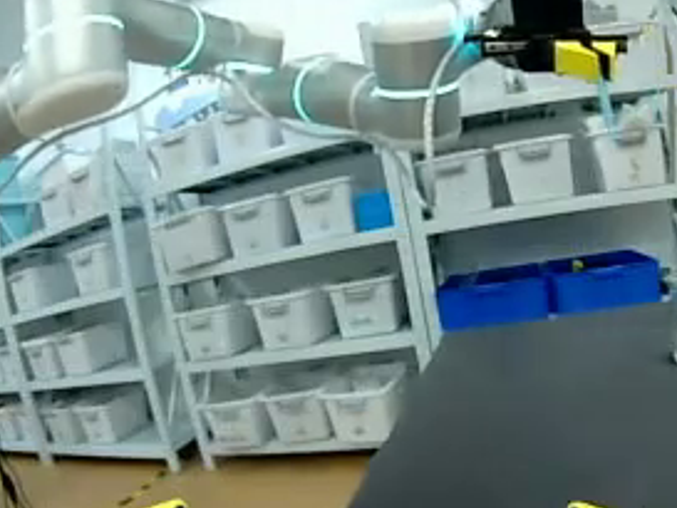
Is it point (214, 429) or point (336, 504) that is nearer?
point (336, 504)

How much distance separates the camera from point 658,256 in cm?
212.4

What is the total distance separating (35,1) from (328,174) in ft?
6.768

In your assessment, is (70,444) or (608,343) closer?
(608,343)

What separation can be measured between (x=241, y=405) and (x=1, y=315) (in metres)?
1.902

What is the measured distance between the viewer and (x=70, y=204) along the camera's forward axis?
2.573m

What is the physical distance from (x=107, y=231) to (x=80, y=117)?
2550mm

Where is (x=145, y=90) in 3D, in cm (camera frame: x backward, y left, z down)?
(-296.8, 118.8, -102.9)

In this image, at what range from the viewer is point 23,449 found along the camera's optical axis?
9.778 ft

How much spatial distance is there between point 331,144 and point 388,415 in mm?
1118

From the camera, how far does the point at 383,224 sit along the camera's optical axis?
2062 millimetres

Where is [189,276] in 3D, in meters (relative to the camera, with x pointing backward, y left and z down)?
(-2.284, 0.667, 0.088)

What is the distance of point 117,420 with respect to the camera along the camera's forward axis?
8.776 feet

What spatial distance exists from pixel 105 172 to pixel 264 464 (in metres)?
1.615

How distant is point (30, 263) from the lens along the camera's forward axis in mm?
3109

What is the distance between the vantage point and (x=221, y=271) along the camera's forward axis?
225.7 cm

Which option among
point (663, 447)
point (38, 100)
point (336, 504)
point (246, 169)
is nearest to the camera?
point (663, 447)

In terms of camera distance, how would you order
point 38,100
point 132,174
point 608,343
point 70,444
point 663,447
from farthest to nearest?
point 70,444, point 132,174, point 608,343, point 38,100, point 663,447

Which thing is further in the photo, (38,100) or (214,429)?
(214,429)

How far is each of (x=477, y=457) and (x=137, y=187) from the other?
2.516 meters

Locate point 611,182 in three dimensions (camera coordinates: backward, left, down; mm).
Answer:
(-1723, -985, -290)

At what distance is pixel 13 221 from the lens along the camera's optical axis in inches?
120.01

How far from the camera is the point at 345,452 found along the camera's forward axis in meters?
2.273
